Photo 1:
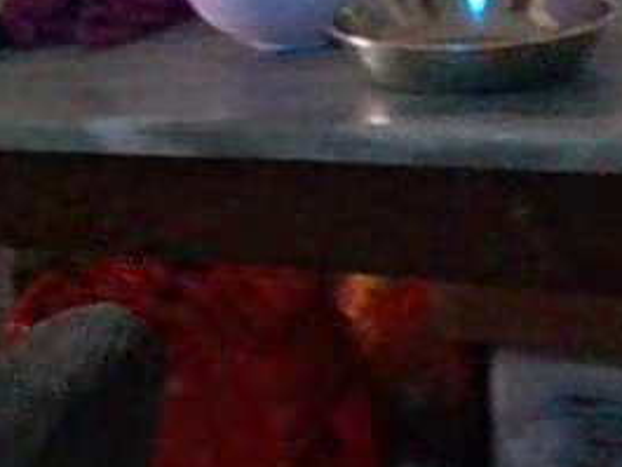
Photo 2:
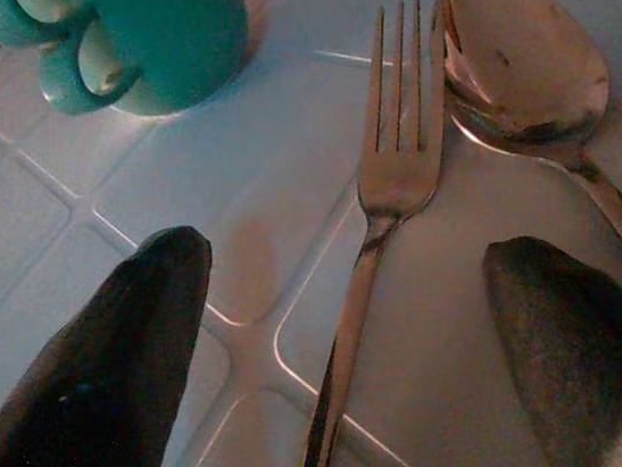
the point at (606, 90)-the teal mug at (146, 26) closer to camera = the point at (606, 90)
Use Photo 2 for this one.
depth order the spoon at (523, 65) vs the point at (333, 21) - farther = the point at (333, 21)
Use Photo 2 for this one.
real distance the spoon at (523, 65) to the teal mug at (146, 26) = 119 millimetres
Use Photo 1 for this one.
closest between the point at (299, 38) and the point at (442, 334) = the point at (299, 38)
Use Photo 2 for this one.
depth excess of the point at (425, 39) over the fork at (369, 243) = 33 millimetres
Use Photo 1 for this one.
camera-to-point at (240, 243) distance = 521 millimetres
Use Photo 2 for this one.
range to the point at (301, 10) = 191 millimetres
